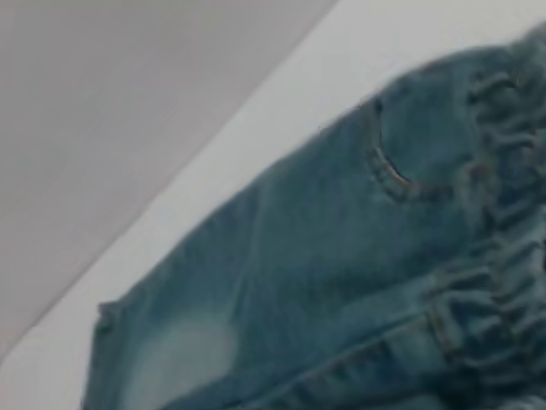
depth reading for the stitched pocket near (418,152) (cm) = 32.2
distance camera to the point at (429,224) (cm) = 30.0
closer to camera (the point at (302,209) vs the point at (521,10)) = point at (521,10)
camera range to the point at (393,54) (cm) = 39.0
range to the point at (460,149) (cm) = 29.5
